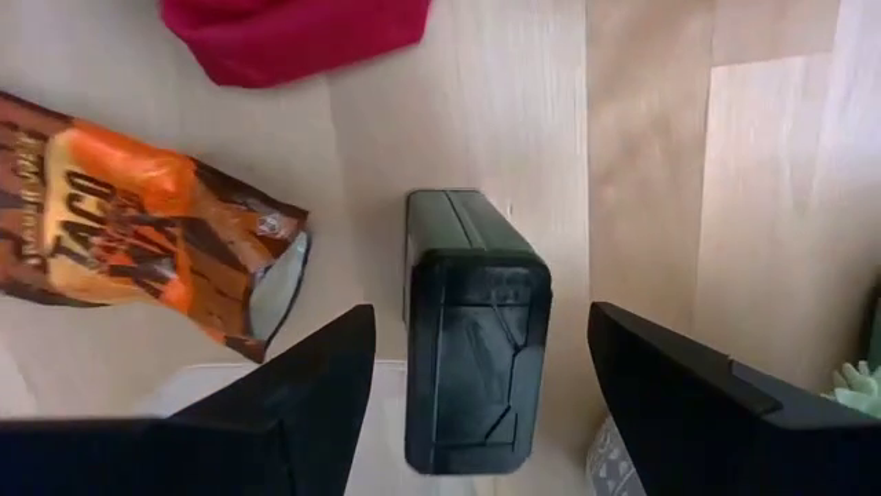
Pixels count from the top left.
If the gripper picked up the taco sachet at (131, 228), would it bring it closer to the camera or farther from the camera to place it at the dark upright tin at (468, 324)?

Closer.

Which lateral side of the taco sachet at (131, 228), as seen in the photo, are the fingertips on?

Right.

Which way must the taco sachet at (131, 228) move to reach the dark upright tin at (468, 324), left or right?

Right.

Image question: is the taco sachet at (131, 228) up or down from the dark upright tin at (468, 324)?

Up.

